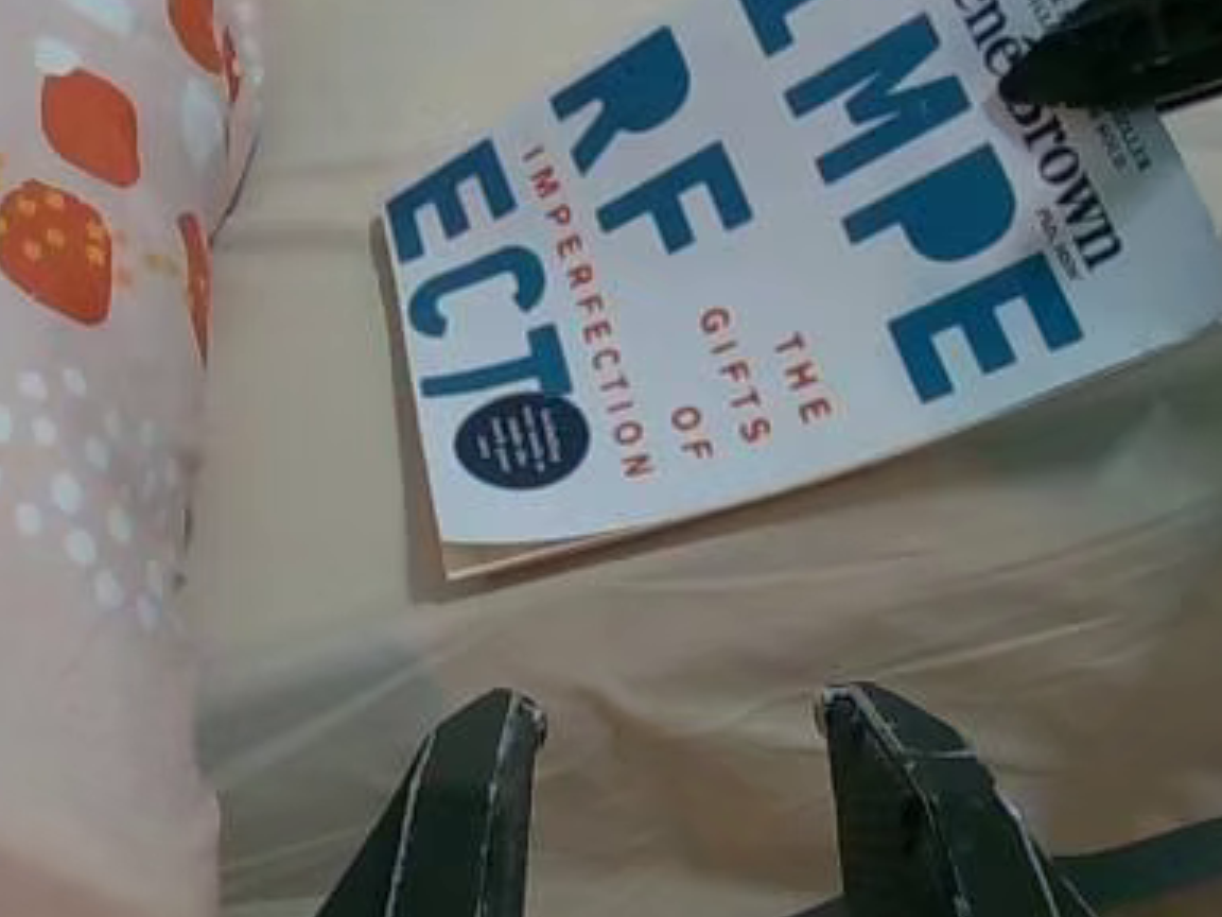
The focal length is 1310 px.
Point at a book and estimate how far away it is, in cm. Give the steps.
Position in the image: (793, 272)
Opposite edges: (409, 429), (1027, 106)
Size in the image = √((1027 − 409)² + (429 − 106)²) = 697 px
Physical size ≈ 17.9 cm
Distance from the camera = focal length × physical size ÷ size in the image = 1310 × 17.9 ÷ 697 = 33.6 cm
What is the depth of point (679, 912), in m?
0.437
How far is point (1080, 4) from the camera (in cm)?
30.3
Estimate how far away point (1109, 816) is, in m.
0.451
